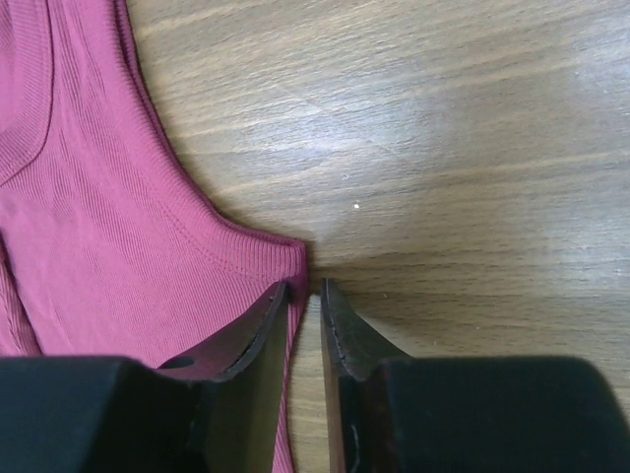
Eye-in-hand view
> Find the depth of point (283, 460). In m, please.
0.192 m.
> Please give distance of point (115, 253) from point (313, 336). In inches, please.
4.6 in.
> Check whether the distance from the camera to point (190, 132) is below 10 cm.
No.
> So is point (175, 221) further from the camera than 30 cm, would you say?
No.
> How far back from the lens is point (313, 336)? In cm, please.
16.3 cm.
